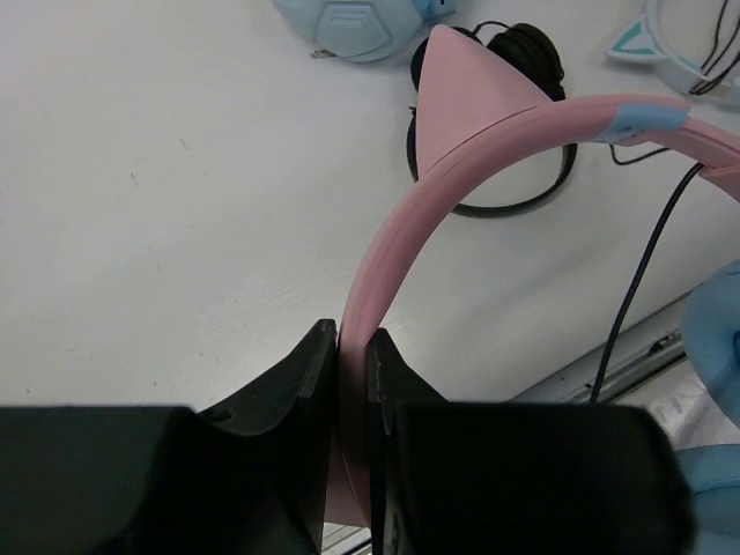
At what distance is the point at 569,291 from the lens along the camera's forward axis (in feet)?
1.295

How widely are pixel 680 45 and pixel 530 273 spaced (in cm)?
26.1

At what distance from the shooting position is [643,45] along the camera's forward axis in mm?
404

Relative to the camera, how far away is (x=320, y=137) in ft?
1.481

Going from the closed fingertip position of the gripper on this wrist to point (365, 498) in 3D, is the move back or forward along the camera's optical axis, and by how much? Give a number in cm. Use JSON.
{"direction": "back", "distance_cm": 2.4}

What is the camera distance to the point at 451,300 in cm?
40.6

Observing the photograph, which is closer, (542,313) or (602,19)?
(542,313)

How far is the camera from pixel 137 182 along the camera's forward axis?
0.467m

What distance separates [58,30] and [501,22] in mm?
493

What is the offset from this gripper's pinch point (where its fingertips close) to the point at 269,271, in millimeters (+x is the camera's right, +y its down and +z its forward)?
(-89, -27, 281)

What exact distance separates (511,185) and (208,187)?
0.968 feet

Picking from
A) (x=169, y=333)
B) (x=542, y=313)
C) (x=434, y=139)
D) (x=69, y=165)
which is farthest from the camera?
(x=69, y=165)

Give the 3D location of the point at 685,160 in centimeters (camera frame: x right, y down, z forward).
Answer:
(28.3, -10.9, 40.4)

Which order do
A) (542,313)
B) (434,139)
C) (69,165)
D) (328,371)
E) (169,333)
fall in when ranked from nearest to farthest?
(328,371), (434,139), (542,313), (169,333), (69,165)

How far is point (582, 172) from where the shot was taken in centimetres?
41.3

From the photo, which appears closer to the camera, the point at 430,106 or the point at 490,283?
the point at 430,106

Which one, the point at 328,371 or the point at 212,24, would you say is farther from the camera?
the point at 212,24

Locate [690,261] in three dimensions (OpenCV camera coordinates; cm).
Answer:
(27.7, -1.7, 38.7)

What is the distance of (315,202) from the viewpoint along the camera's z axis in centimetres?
43.9

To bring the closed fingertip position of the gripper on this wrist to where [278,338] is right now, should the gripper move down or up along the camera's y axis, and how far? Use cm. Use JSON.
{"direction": "down", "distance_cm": 3.5}

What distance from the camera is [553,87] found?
1.279ft

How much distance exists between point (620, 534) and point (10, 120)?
25.85 inches

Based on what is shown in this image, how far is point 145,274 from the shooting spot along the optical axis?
0.446 metres

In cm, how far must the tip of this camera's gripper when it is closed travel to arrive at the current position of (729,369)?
14.3

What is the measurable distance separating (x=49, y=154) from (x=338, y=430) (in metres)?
0.525

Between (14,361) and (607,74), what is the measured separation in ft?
2.100

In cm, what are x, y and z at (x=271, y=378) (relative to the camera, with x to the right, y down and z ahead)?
(-2.1, 2.1, 9.8)
